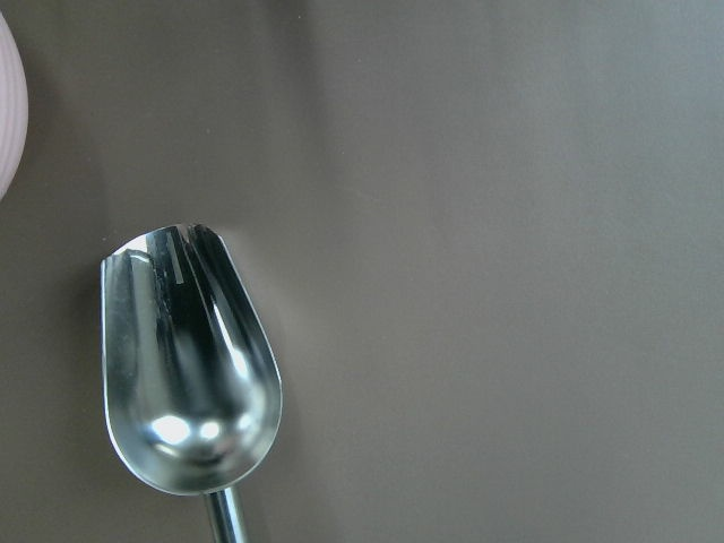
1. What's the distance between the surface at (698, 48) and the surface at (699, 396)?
0.213 metres
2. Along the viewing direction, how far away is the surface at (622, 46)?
0.304 metres
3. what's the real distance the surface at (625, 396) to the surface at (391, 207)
0.190 metres
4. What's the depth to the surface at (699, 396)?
0.332 metres
